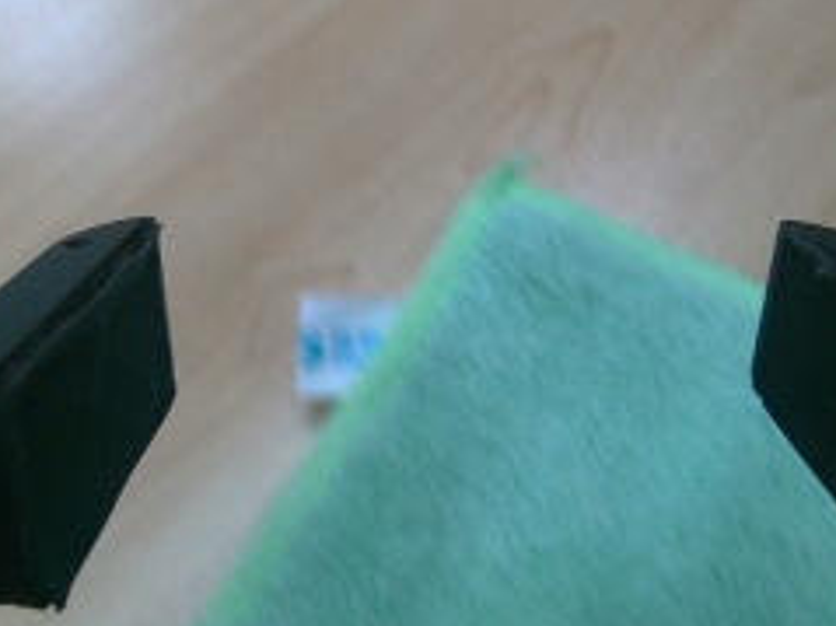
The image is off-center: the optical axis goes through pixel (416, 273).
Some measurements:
**Question:** Relative to the camera, what is the 3D location of the white tag? Give three values in inches along the axes x forward, y left, z up.
**Answer:** (6.7, 0.7, -0.4)

